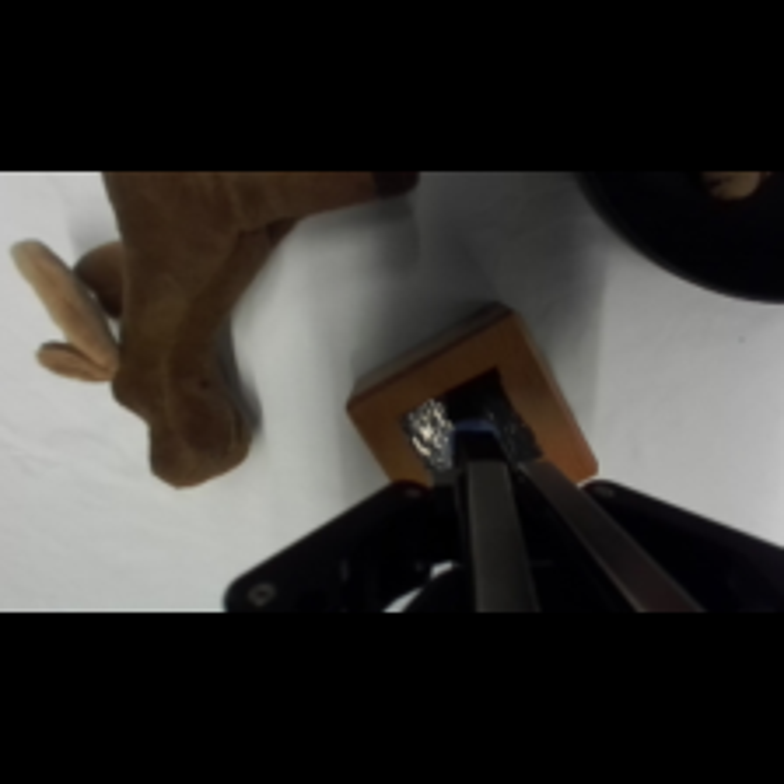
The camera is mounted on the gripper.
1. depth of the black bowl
7.2 inches
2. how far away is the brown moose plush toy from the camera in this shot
7.0 inches
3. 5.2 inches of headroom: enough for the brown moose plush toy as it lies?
Yes
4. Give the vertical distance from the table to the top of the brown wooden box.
1.5 inches
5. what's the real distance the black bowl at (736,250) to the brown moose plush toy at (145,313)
10.0 inches
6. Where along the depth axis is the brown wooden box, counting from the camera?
7.3 inches
